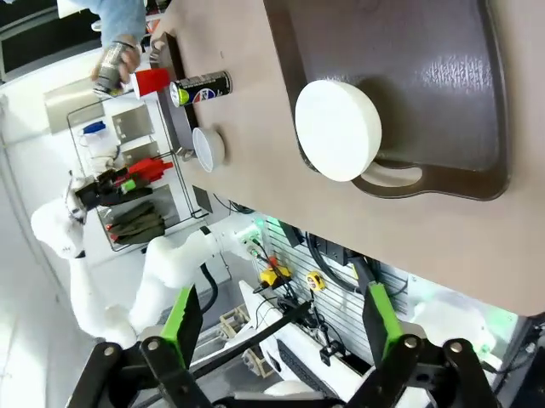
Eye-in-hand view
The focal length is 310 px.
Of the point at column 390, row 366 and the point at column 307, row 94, the point at column 307, row 94 is lower.
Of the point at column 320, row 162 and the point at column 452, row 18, the point at column 452, row 18 is lower.
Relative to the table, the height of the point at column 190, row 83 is 82 millimeters.
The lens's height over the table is 272 millimeters.
